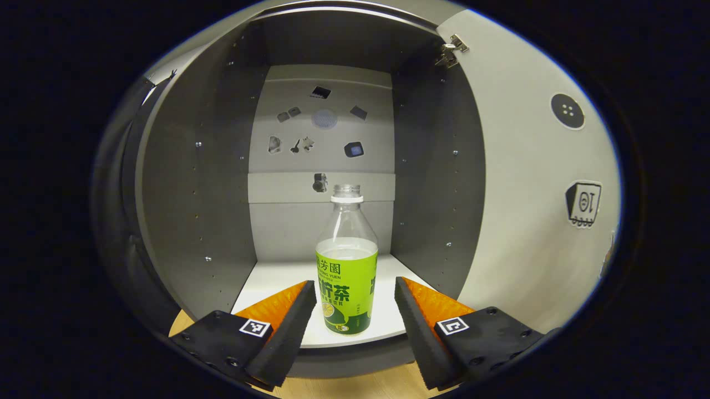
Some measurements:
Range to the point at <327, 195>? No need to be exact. 15 inches.
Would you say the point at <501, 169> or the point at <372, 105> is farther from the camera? The point at <372, 105>.
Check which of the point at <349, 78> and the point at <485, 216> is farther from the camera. The point at <349, 78>.
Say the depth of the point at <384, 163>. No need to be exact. 17 inches.
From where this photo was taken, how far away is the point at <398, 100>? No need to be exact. 15 inches.
